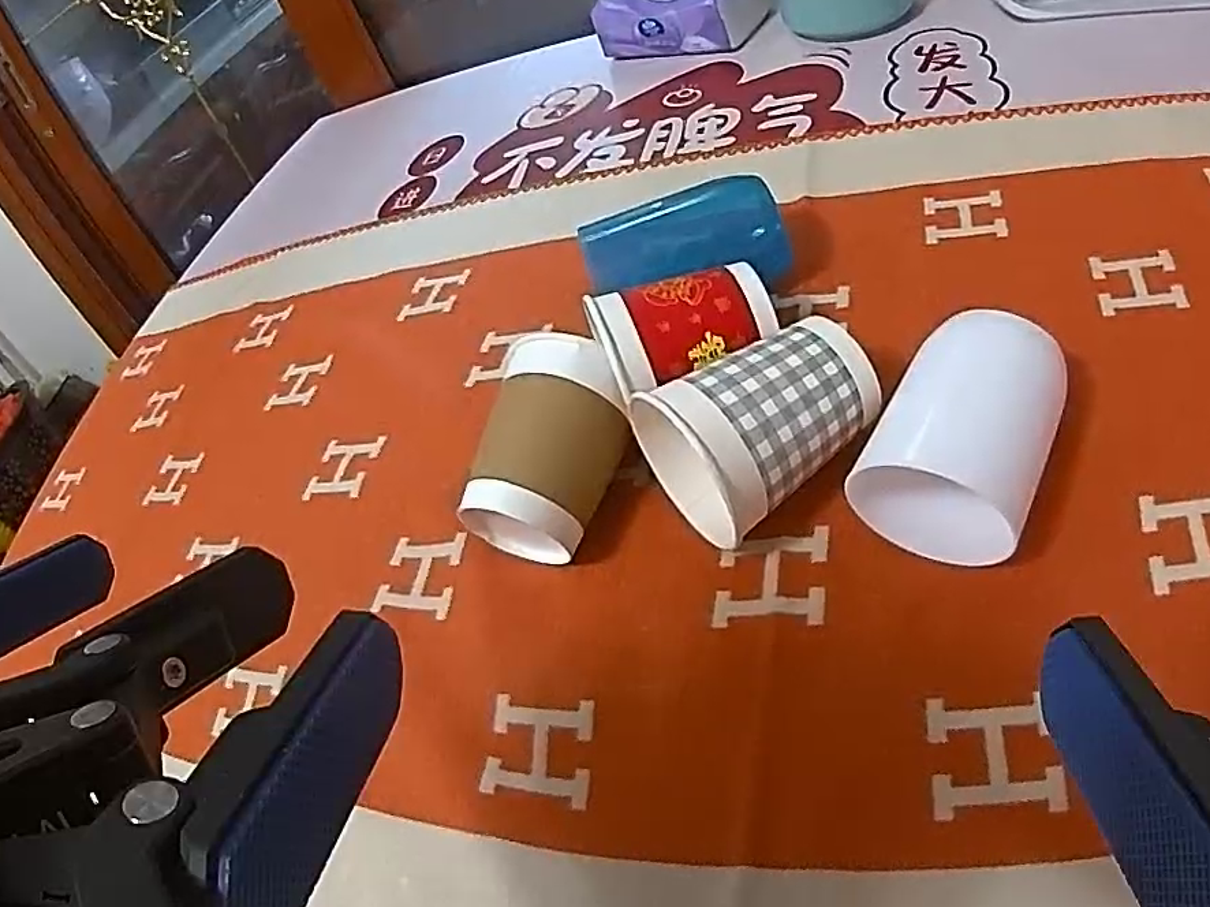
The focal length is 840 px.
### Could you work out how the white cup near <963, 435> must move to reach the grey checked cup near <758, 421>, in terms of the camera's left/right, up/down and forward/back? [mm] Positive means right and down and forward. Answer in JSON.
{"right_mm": -72, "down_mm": -4, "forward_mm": 29}

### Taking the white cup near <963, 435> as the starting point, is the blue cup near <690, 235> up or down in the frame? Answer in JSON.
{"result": "up"}

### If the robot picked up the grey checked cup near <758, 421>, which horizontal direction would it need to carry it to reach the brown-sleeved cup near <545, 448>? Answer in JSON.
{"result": "left"}

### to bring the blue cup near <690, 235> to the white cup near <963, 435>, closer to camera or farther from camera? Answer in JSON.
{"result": "closer"}

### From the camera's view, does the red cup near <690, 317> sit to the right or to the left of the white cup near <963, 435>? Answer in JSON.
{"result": "left"}

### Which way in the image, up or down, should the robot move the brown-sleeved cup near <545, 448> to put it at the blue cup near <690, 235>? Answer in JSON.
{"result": "up"}

